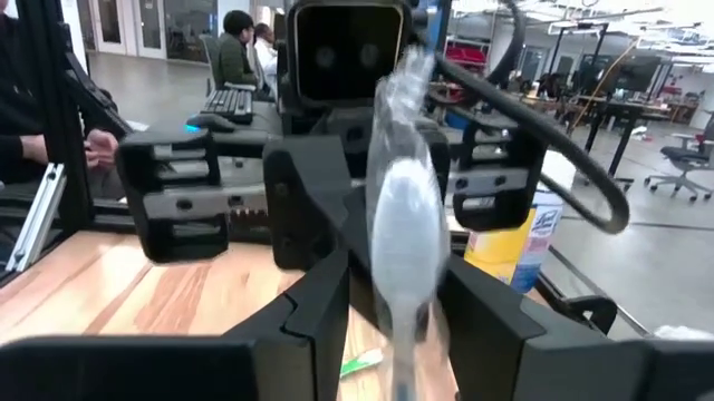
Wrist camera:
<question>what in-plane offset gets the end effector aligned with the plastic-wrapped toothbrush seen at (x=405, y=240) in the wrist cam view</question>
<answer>Right: 0.001 meters, up: 0.017 meters</answer>
